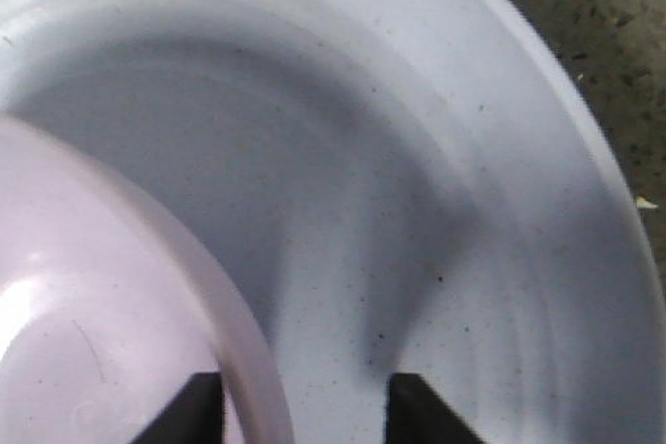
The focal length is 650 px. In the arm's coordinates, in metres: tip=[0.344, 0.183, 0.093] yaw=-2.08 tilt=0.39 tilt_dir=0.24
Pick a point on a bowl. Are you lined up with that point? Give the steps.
Bowl: pixel (53, 304)
Going straight down, the gripper lands at: (312, 416)
Gap right in the picture: about -0.070 m
Gap up in the picture: about 0.014 m
Picture right, in the arm's axes = (cos(yaw), sin(yaw)) = (cos(-2.08), sin(-2.08)) = (-0.487, -0.873)
Picture up, in the arm's axes = (-sin(yaw), cos(yaw)) = (0.873, -0.487)
Move = gap right * picture right + gap up * picture up = -0.070 * (-0.487, -0.873) + 0.014 * (0.873, -0.487) = (0.046, 0.054) m
Goal = tip + move = (0.344, 0.183) + (0.046, 0.054) = (0.390, 0.237) m
Distance to move = sqrt(0.046^2 + 0.054^2) = 0.071 m
Lined up (within 0.02 m)? 0.071 >= 0.02, so no
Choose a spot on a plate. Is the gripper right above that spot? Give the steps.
Plate: pixel (397, 173)
Going straight down, the gripper lands at: (312, 416)
Gap right in the picture: about 0.011 m
Gap up in the picture: about 0.046 m
Picture right, in the arm's axes = (cos(yaw), sin(yaw)) = (cos(-2.08), sin(-2.08)) = (-0.487, -0.873)
Picture up, in the arm's axes = (-sin(yaw), cos(yaw)) = (0.873, -0.487)
Move = gap right * picture right + gap up * picture up = 0.011 * (-0.487, -0.873) + 0.046 * (0.873, -0.487) = (0.035, -0.032) m
Goal = tip + move = (0.344, 0.183) + (0.035, -0.032) = (0.379, 0.151) m
Distance to move = sqrt(0.035^2 + (-0.032)^2) = 0.047 m
Lined up (within 0.02 m)? 0.047 >= 0.02, so no
